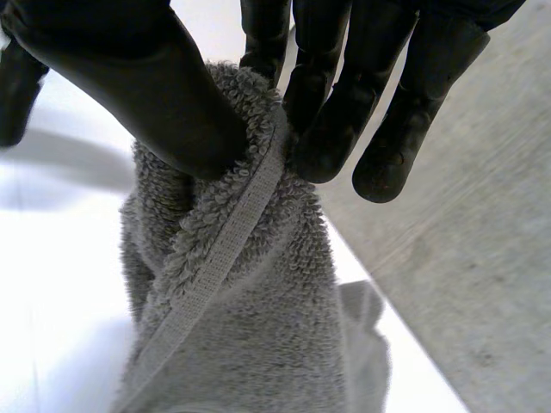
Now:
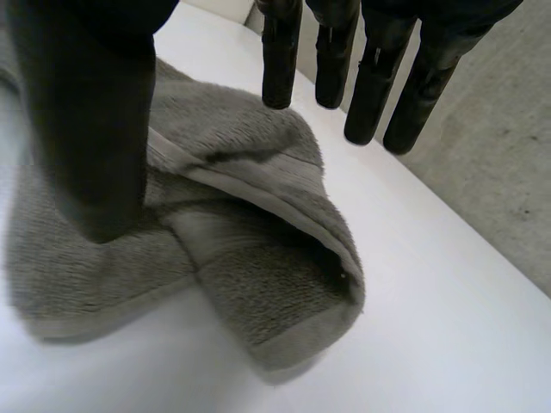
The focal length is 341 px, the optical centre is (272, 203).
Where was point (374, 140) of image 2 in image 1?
[345, 245]
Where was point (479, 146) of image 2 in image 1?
[446, 275]
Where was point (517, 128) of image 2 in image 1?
[483, 265]
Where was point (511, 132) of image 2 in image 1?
[478, 267]
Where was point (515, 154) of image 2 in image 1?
[479, 291]
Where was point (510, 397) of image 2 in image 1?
out of view
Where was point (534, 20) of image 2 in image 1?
[503, 163]
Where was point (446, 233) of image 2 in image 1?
[396, 371]
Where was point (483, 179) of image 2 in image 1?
[447, 310]
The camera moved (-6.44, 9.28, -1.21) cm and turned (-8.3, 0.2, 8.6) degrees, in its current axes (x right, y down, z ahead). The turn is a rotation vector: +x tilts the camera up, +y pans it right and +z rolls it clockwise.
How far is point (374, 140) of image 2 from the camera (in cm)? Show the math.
Match in image 1: (345, 245)
Lens distortion: small
Without the rotation = (345, 245) rotated by (8.3, -0.2, -8.6) degrees = (345, 184)
Disparity in y = 184 - 140 = 44 px
Pixels from centre = 184 - 203 = -19 px
Depth = (focal length * move down - pixels from centre * move ahead) / disparity = (341 * 9.28 - (-19) * (-1.21)) / 44 = (3164.48 - 22.99) / 44 = 3141.49 / 44 = 71.4 cm
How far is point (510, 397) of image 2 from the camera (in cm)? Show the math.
Match in image 1: out of view, so can't triangulate
Depth by eye ≈ 29.0 cm
